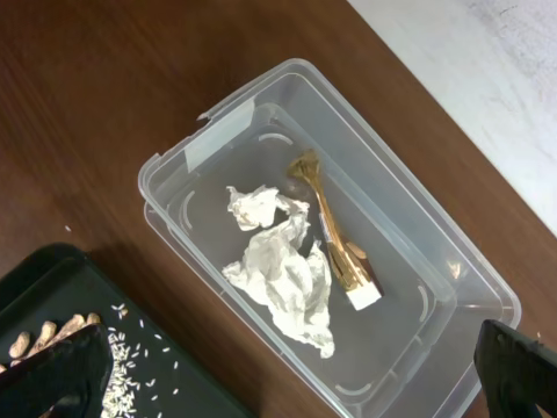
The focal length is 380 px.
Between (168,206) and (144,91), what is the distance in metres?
0.129

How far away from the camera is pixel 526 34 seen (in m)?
0.362

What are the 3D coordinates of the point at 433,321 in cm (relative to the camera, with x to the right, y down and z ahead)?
(17.6, 12.7, 41.8)

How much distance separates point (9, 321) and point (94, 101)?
218mm

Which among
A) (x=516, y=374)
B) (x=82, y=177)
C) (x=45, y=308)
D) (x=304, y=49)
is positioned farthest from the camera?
(x=304, y=49)

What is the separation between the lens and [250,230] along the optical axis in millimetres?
391

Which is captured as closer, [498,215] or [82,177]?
[82,177]

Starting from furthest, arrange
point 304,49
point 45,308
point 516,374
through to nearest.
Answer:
point 304,49, point 45,308, point 516,374

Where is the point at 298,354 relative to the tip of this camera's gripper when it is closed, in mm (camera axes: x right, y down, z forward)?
(17, 113, 284)

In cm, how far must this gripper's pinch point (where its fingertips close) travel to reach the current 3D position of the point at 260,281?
26.5

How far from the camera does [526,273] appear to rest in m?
0.468

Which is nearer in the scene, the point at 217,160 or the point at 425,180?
the point at 217,160

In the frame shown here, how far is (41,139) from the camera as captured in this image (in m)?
0.373

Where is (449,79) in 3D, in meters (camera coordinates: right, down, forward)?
(0.214, -0.161, 0.458)

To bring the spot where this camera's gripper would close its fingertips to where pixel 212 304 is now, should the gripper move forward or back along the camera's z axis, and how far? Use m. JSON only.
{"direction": "forward", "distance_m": 0.278}

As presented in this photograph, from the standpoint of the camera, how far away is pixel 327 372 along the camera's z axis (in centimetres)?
38.2

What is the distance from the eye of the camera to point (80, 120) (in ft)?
1.263

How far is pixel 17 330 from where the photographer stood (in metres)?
0.331

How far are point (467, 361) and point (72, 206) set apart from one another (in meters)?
0.395

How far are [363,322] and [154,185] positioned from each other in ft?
0.840

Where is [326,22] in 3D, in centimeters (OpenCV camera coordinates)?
(6.2, -23.7, 47.5)

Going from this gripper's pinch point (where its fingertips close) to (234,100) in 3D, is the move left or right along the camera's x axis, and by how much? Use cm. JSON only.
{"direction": "left", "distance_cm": 4.0}

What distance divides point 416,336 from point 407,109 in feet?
0.910

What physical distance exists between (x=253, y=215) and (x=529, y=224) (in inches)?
14.88

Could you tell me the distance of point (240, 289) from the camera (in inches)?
14.76

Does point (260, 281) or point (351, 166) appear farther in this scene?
point (351, 166)

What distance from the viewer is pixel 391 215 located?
1.356 ft
